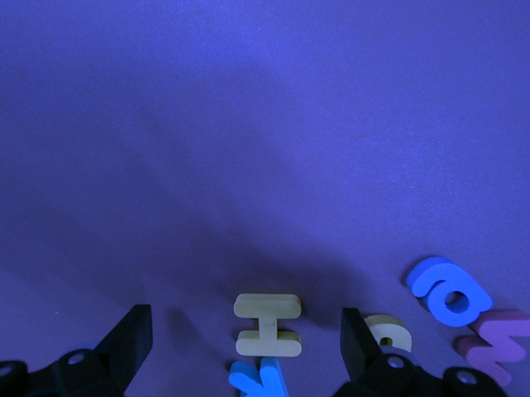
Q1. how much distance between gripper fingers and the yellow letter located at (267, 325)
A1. 1.8 cm

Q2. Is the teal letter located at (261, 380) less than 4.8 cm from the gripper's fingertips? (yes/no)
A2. yes

